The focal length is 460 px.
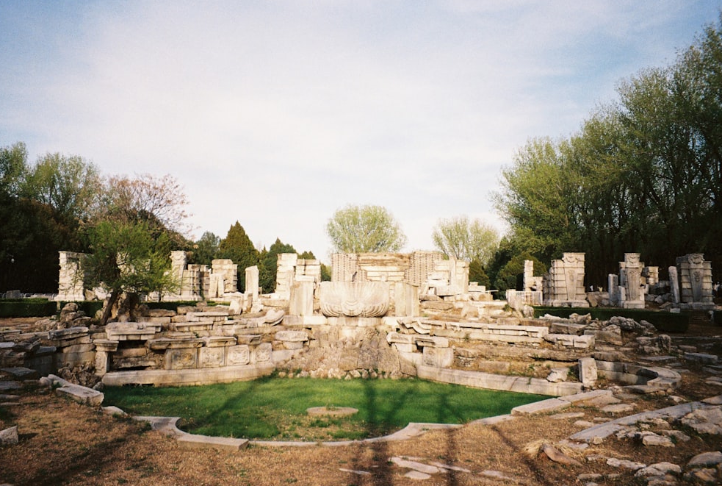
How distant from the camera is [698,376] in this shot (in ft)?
26.0

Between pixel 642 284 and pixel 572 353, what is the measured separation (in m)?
17.5

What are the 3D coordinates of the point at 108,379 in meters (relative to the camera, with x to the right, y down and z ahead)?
(-4.68, 2.52, 8.56)

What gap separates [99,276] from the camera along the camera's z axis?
13006 mm

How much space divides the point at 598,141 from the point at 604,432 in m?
27.5

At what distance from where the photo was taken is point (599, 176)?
88.7ft

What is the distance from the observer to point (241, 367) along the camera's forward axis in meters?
9.06

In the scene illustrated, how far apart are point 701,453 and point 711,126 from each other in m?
23.3

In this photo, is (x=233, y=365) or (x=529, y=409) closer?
(x=529, y=409)

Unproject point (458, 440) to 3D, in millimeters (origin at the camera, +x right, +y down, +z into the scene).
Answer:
(1068, 2152, 5041)

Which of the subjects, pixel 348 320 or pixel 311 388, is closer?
pixel 311 388

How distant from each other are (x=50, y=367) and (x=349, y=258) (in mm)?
14917

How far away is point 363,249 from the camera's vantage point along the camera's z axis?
48752mm

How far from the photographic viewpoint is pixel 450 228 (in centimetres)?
5022

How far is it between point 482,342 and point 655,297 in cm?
1712

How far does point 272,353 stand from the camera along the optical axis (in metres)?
9.94

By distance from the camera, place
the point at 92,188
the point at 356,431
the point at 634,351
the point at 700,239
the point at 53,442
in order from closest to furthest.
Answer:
the point at 53,442, the point at 356,431, the point at 634,351, the point at 700,239, the point at 92,188

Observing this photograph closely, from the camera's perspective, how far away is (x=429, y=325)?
33.8ft

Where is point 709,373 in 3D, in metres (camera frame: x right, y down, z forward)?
(6.13, 2.30, 8.10)

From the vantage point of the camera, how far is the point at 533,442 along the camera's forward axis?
186 inches

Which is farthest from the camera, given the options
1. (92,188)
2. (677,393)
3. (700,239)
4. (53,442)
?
(92,188)

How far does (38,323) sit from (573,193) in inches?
1138

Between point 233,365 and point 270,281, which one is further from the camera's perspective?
point 270,281
